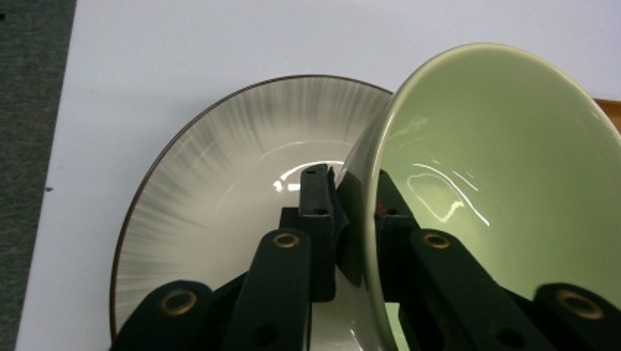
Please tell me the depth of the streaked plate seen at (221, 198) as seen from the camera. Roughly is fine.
0.15 metres
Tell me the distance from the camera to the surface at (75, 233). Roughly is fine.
0.13 metres
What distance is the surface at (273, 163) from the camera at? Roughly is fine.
0.16 metres
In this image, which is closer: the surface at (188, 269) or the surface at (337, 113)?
The surface at (188, 269)
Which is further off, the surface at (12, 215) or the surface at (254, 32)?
The surface at (12, 215)
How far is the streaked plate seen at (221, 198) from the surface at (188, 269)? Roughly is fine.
0.03 metres
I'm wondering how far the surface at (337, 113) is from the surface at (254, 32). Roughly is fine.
0.07 metres
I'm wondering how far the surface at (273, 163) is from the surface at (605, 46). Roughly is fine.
0.35 metres
